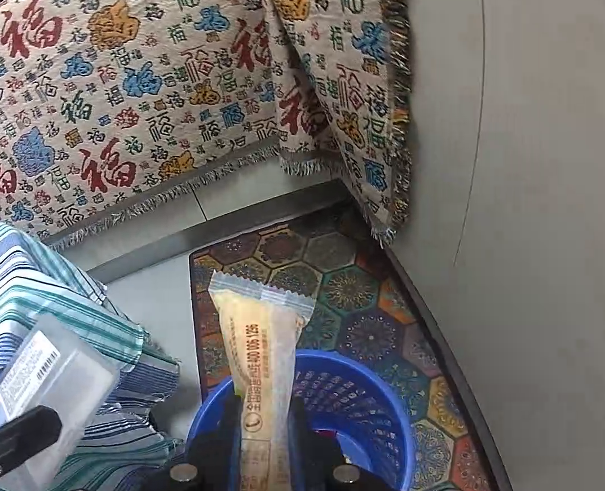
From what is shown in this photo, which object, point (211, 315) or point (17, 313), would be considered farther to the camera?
point (211, 315)

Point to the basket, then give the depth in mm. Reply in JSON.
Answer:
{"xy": [354, 403], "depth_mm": 407}

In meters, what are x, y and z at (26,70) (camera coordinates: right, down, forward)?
(-0.460, -0.348, 0.409)

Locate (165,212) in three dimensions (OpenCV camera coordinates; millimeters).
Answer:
(-308, -83, 746)

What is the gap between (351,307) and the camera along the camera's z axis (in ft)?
2.260

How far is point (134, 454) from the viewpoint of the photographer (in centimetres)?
32.1

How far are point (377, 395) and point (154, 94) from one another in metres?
0.601

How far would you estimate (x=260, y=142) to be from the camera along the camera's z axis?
2.295 ft

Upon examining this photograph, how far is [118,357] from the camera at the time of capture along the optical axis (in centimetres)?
36.7

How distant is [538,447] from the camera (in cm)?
28.1

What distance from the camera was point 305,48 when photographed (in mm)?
455

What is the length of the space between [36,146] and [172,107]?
282 mm

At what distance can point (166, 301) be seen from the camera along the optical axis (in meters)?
0.774

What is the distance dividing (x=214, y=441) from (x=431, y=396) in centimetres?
55.2

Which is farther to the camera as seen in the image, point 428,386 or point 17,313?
point 428,386

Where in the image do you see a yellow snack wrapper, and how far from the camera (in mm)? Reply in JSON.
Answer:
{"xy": [264, 370], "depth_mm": 118}

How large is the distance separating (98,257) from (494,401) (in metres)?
0.861

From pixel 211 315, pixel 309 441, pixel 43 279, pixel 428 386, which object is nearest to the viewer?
pixel 309 441

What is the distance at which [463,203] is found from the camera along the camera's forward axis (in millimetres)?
365
